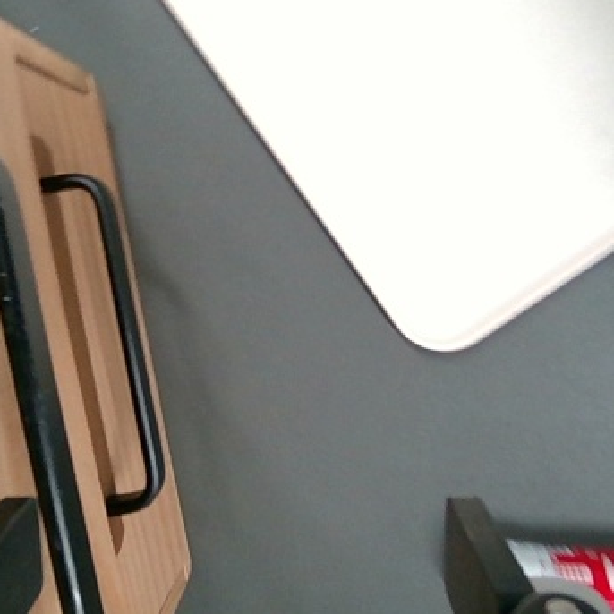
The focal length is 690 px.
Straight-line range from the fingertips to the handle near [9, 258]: 4 inches.
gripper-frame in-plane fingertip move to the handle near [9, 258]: Left by 3 inches; up by 2 inches.
